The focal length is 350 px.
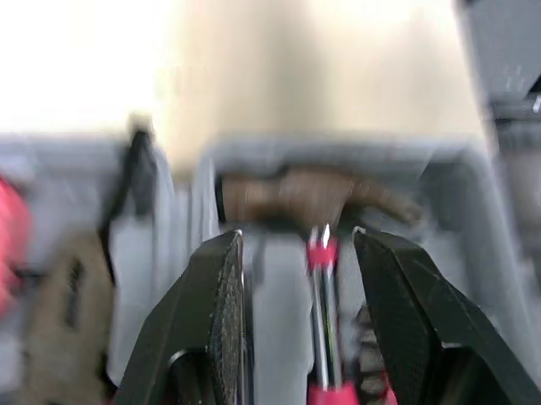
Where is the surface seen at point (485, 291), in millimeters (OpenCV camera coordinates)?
(81, 34, 131)

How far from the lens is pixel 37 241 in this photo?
5.02 inches

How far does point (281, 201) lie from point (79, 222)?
0.077 meters

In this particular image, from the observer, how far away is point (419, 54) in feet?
0.572

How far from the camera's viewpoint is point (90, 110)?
0.156m

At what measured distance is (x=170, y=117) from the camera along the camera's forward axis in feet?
0.522

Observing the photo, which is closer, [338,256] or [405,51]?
[338,256]

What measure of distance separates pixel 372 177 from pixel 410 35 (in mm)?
89

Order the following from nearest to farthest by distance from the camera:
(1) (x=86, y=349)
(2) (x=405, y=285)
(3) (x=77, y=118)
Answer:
(2) (x=405, y=285) < (1) (x=86, y=349) < (3) (x=77, y=118)

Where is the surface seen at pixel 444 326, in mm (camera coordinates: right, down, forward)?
(30, 21, 59)

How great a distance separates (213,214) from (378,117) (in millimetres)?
92

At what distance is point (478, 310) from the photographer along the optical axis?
0.062 meters

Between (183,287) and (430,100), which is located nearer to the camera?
(183,287)

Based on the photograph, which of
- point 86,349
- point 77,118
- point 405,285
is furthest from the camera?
point 77,118

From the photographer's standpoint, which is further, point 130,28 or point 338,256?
point 130,28

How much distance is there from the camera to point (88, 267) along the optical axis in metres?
0.120

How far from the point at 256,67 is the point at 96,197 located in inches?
3.74

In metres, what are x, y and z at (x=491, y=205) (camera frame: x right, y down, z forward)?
(0.087, 0.001, 0.136)

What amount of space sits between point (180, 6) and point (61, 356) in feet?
0.537

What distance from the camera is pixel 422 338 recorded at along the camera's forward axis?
6.1 centimetres

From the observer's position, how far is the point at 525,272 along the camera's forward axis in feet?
0.422

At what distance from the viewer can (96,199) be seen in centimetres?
13.3

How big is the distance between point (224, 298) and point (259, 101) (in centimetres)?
11.7
